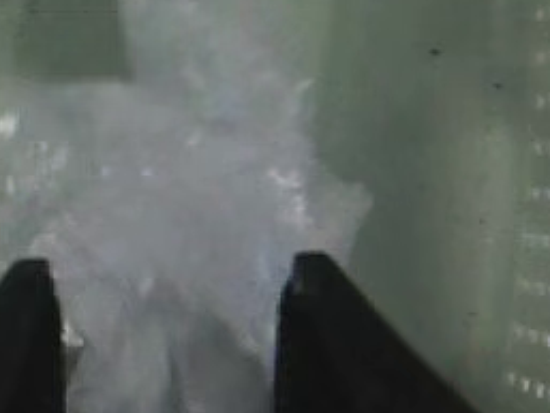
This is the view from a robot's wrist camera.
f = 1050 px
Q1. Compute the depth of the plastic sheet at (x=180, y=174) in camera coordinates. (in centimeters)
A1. It's roughly 25.1 cm from the lens.

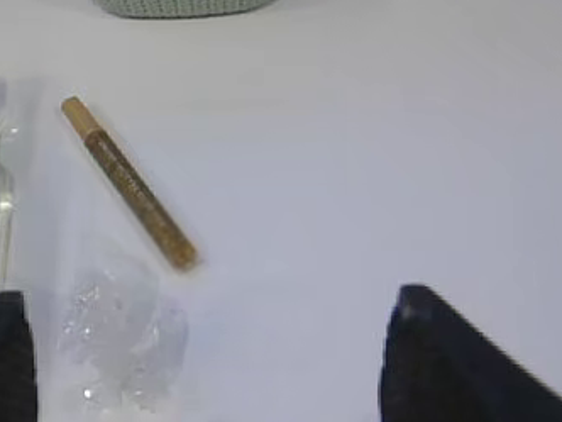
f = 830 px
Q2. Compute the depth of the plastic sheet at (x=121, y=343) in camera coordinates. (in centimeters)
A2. It's roughly 38.2 cm from the lens.

